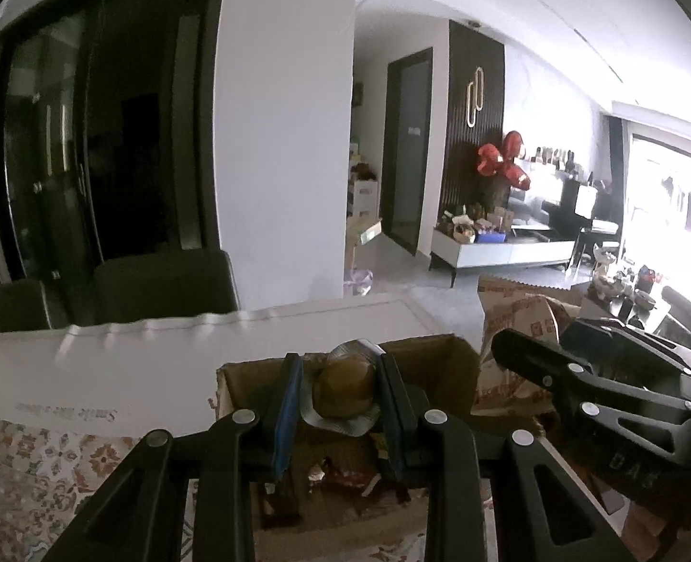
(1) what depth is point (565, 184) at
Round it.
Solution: 265 centimeters
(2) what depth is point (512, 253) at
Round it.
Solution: 237 centimeters
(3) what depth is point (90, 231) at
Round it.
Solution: 105 centimeters
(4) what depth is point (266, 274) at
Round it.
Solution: 137 centimeters
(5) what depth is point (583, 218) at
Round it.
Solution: 255 centimeters
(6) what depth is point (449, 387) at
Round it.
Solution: 29 centimeters
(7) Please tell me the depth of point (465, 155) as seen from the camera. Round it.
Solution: 223 centimeters
